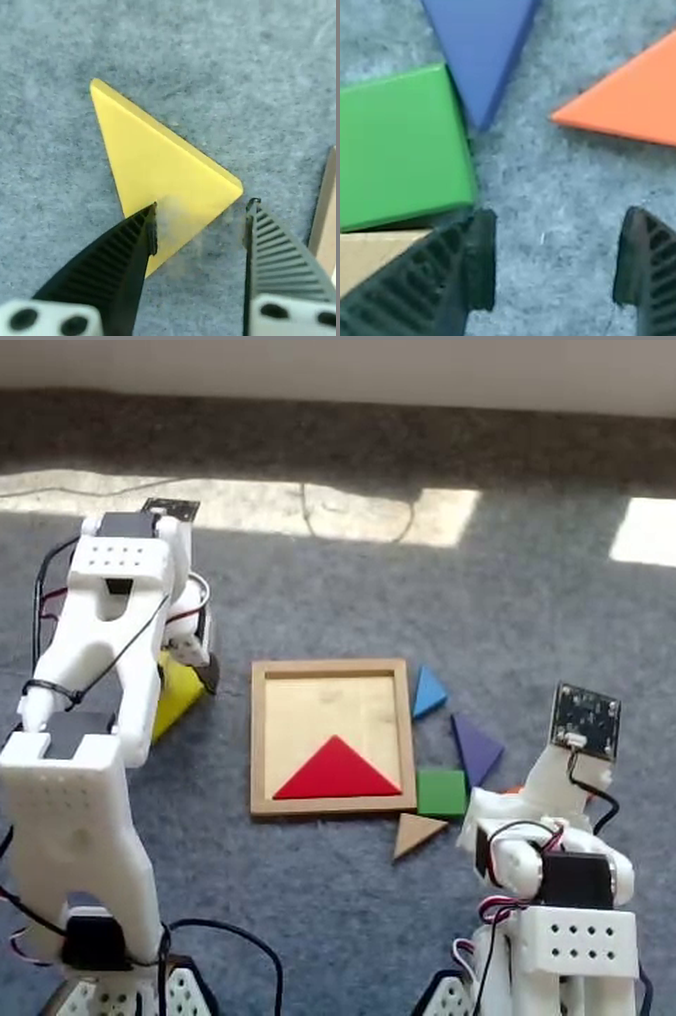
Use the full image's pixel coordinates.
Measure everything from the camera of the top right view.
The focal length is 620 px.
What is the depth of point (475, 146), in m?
0.164
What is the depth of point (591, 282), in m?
0.161
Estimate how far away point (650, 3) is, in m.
0.159
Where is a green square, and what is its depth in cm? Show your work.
Location: (395, 145)
Endpoints: (379, 78), (410, 218)
Apparent size = sqrt((410 - 379)^2 + (218 - 78)^2) = 143 px
Real size ≈ 3.6 cm
Depth = focal length * real size / apparent size = 620 * 3.6 / 143 = 15.6 cm
